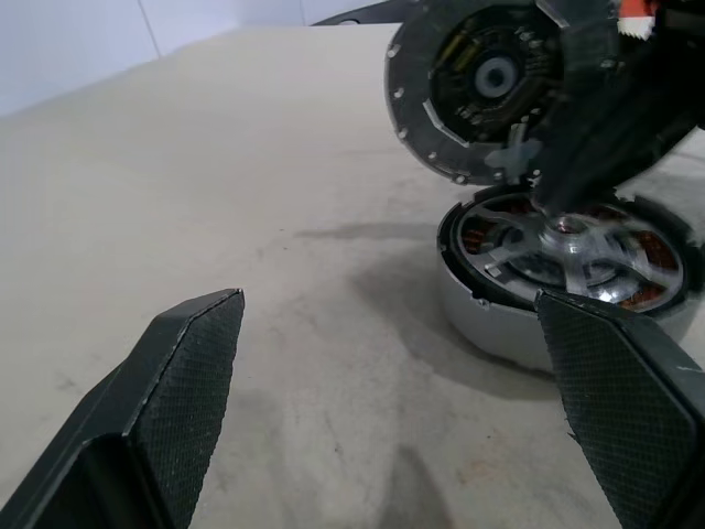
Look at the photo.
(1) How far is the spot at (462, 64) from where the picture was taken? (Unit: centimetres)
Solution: That's 15.1cm.
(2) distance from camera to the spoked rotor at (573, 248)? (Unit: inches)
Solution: That's 6.1in.
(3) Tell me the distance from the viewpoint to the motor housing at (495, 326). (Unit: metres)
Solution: Maybe 0.144m.
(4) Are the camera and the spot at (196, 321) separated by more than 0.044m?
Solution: yes
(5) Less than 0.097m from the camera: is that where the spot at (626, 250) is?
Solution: no
